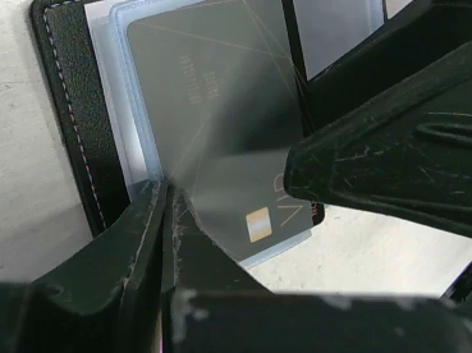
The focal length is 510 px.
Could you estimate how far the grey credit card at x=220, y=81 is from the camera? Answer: 0.157m from the camera.
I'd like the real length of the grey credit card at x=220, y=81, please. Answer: Somewhere around 0.086m.
